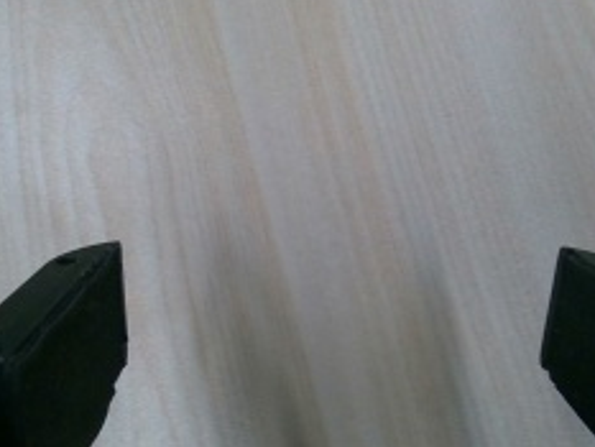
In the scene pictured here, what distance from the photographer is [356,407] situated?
0.130 metres

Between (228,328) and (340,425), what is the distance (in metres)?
0.035

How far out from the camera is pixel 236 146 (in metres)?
0.139

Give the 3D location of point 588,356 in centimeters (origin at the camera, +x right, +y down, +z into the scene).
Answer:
(4.4, 2.0, 8.4)

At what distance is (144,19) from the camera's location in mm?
144

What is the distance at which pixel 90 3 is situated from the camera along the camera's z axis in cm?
14.5

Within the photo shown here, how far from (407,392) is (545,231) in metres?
0.051

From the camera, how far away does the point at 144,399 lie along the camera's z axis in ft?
0.427

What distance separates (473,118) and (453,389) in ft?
0.216

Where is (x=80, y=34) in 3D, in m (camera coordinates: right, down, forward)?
(-0.057, -0.049, 0.144)

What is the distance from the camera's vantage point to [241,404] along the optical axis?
0.130m

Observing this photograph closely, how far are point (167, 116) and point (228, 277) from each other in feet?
0.144

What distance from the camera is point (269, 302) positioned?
133 millimetres

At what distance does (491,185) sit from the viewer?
0.137 metres

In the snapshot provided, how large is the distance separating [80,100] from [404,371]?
4.14 inches

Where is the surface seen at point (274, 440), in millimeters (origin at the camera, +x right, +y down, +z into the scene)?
(-5, 51, 129)

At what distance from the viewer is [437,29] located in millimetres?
143

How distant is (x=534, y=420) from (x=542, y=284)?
32mm
